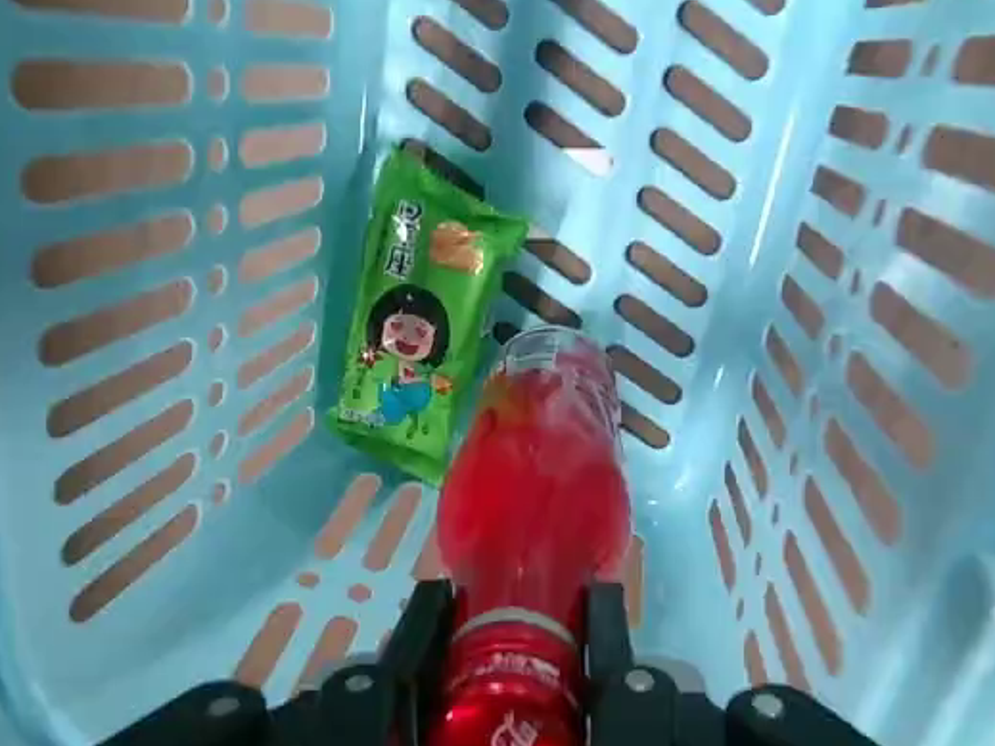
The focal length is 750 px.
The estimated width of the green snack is 4.8 cm.
